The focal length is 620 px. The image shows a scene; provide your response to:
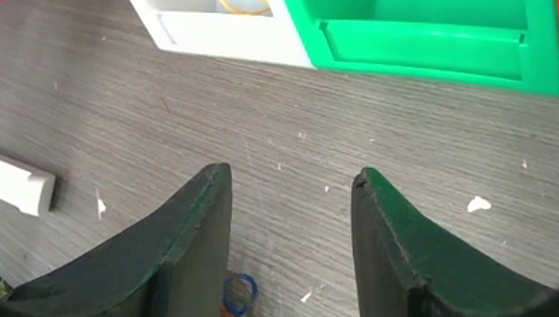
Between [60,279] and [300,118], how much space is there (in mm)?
266

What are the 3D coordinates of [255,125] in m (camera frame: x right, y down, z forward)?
(-0.014, -0.020, 0.363)

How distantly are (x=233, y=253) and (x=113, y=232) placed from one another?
119mm

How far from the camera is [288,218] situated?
342 millimetres

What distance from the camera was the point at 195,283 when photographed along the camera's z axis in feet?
0.322

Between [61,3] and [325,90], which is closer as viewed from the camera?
[325,90]

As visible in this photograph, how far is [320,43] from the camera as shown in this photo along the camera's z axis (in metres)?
0.284

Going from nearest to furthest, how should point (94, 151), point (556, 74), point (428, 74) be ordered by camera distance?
point (556, 74) → point (428, 74) → point (94, 151)

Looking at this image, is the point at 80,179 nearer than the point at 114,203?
No

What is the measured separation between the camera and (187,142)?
0.400m

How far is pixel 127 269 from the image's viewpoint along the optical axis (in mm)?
86

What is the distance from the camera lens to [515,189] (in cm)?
26.4

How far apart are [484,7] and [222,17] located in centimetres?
13.3

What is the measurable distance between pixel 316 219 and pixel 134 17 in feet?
0.723

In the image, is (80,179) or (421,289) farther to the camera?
(80,179)

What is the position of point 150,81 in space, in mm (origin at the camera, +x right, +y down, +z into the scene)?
(-90, -54, 429)

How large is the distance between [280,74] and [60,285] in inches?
11.17

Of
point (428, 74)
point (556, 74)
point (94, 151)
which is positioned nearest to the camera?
point (556, 74)

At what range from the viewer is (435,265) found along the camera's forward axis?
0.281 feet

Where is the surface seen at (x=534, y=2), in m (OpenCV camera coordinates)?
(0.087, -0.053, 0.202)

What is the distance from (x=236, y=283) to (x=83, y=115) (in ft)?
0.666

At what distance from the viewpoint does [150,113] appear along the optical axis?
0.426m

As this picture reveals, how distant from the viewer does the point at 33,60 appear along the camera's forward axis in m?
0.535
